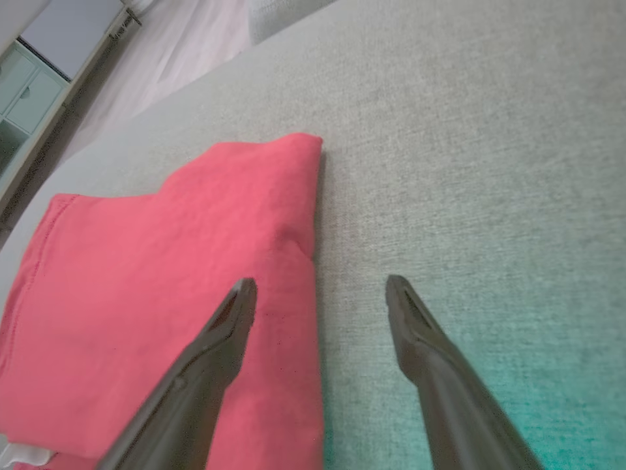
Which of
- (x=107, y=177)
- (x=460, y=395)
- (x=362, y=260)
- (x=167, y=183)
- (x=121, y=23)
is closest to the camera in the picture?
(x=460, y=395)

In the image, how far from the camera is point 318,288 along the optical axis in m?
0.13

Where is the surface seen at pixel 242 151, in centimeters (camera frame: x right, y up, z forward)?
(-3.3, 3.9, 15.4)

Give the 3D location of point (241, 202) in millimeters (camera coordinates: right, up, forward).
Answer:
(-29, 13, 133)

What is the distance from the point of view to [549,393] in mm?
84

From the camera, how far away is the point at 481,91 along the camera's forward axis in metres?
0.14

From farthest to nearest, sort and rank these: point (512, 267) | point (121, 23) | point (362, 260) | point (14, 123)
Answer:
point (121, 23) > point (14, 123) > point (362, 260) > point (512, 267)

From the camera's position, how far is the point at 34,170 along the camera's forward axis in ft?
6.60

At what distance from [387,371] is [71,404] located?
0.444 feet

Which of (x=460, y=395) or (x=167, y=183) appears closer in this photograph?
(x=460, y=395)

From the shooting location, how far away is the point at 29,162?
1.81 m

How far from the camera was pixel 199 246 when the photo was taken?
0.13 metres

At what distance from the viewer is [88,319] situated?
0.14 m

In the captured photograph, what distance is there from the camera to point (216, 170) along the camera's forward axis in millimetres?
148

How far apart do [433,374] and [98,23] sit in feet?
10.11

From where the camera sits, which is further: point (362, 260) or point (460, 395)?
point (362, 260)

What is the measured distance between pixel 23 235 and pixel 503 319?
51.1 centimetres

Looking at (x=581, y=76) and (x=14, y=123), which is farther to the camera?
(x=14, y=123)

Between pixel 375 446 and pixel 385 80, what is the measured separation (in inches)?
6.65

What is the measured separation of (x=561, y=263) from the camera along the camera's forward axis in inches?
3.79

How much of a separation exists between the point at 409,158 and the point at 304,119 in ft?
0.25

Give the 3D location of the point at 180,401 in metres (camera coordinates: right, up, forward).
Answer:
(-0.027, -0.034, 0.062)

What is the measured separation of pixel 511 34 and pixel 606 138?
0.07 meters
